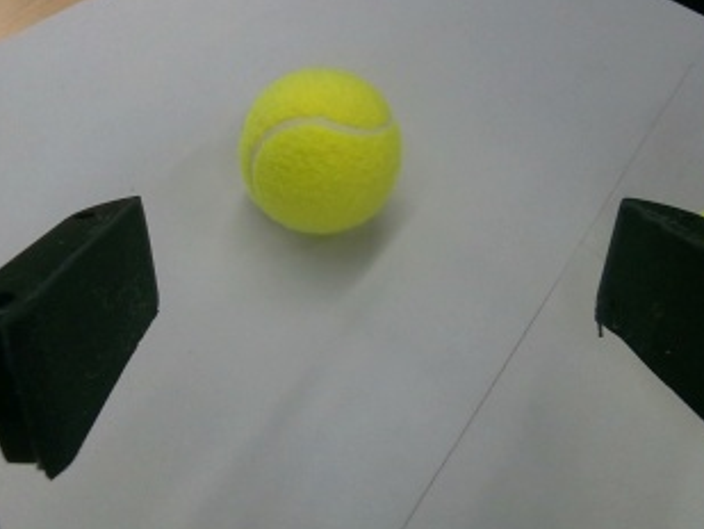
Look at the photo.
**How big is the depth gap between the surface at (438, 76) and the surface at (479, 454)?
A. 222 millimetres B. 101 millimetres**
B

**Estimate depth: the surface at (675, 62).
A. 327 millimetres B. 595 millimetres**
A

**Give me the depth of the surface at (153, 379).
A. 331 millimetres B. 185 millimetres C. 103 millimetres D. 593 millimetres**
B

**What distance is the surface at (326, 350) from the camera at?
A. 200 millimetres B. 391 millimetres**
A

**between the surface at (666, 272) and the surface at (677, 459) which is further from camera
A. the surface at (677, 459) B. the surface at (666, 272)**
A

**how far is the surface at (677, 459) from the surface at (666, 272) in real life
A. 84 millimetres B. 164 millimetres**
B

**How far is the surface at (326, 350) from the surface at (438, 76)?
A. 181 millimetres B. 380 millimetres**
A

